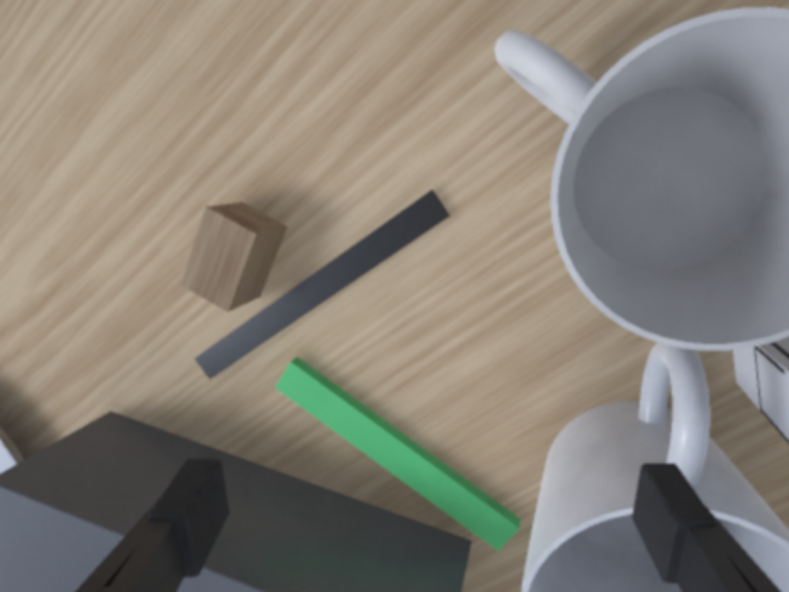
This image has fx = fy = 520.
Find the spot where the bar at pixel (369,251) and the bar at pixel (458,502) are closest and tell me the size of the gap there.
1.5 centimetres
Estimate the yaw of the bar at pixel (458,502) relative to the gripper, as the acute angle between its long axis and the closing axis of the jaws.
33 deg
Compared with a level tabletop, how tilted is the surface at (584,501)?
85 deg
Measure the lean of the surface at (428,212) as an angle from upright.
90 deg
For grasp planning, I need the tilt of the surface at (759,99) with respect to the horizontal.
84 deg
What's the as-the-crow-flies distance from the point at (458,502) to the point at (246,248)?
15.5 centimetres
